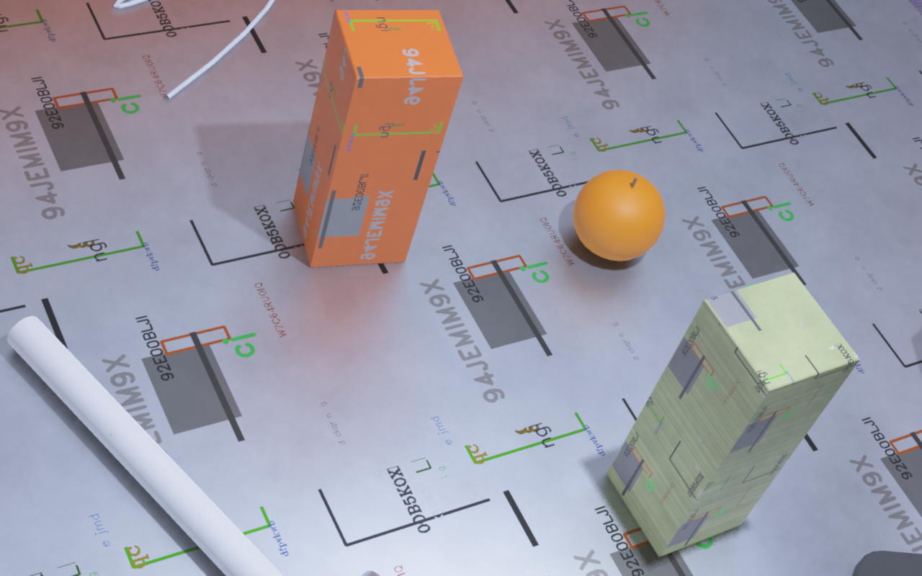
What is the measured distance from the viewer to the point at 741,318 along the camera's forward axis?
0.918m

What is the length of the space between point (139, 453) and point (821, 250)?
23.64 inches

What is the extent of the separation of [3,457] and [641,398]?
0.450 m

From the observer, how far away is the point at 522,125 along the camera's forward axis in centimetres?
127.7

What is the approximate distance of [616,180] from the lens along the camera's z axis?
116.7cm

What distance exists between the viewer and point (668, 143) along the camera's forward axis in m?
1.305

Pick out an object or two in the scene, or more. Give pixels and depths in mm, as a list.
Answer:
- box (729, 411): 927 mm

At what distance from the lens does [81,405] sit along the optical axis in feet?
3.224

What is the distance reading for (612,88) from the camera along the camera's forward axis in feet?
4.374

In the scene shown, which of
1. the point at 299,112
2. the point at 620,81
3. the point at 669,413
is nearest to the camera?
the point at 669,413

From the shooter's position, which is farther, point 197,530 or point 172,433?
point 172,433

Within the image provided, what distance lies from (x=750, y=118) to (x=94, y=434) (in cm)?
66.1

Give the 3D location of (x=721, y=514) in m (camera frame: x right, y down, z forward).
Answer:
(0.176, 0.153, 1.028)

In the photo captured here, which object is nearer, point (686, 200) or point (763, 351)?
point (763, 351)

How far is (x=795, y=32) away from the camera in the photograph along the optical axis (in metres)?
1.446

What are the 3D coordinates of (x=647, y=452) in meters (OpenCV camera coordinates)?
(0.124, 0.110, 1.017)

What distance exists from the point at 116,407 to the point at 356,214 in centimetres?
22.3

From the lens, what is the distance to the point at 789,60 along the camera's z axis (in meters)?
1.417
